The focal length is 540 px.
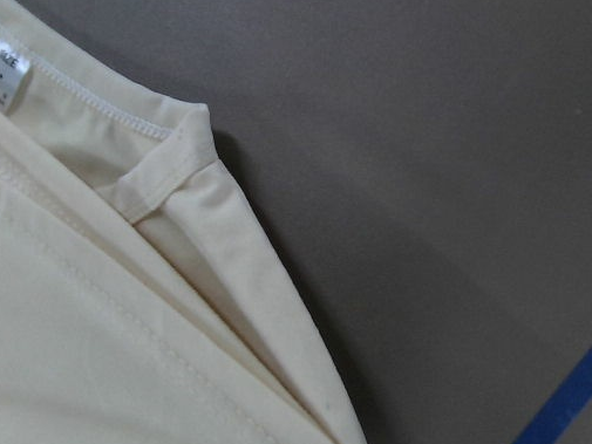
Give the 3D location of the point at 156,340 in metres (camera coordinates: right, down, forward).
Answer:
(-0.047, 0.040, 0.184)

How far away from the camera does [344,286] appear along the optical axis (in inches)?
7.60

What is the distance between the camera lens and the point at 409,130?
0.626 feet

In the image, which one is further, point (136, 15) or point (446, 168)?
point (136, 15)

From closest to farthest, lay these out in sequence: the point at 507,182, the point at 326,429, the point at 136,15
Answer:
1. the point at 326,429
2. the point at 507,182
3. the point at 136,15

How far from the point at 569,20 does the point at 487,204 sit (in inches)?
2.73

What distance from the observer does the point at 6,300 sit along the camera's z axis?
203 mm

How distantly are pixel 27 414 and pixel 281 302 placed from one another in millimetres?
103

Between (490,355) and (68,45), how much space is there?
0.639 feet

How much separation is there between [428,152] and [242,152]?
6.8 cm

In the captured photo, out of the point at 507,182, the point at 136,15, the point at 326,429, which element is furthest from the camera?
the point at 136,15

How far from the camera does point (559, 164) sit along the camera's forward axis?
0.182 metres

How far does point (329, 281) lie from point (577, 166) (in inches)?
3.67

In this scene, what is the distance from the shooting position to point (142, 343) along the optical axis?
0.608 ft

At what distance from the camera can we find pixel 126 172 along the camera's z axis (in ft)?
0.670

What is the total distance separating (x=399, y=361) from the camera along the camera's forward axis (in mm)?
189

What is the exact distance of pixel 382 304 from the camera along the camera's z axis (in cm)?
19.1

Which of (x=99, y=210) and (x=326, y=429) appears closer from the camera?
(x=326, y=429)

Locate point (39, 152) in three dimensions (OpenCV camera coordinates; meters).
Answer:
(-0.093, -0.025, 0.199)

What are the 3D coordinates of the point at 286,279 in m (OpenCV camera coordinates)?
(-0.003, 0.019, 0.182)

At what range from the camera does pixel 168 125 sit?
0.203 metres

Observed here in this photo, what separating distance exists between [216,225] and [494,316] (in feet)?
0.331

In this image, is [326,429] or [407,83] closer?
[326,429]
